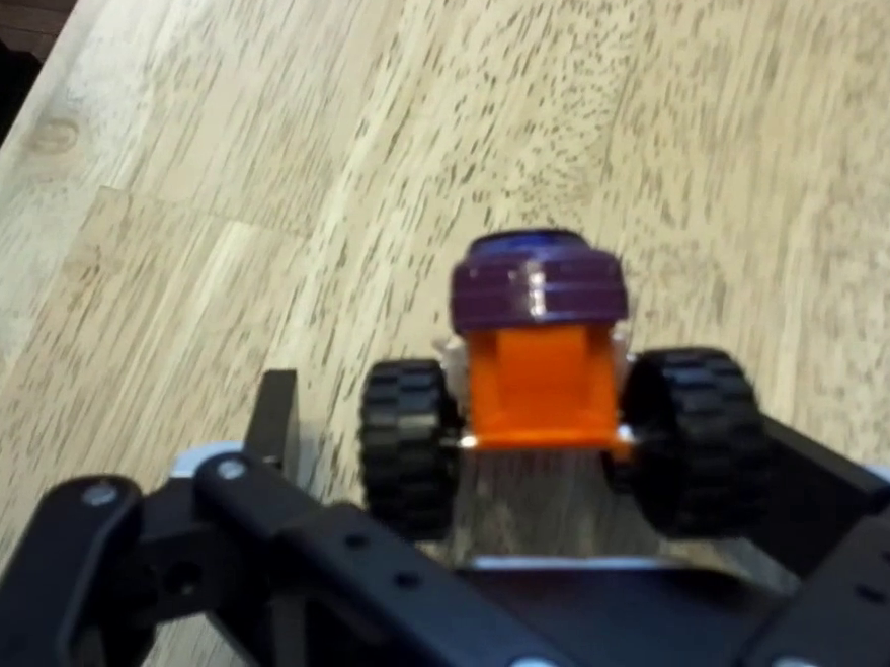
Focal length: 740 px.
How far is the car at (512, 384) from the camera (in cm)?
10.9
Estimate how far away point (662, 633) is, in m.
0.085
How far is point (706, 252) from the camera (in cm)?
16.3
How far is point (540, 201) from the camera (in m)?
0.175
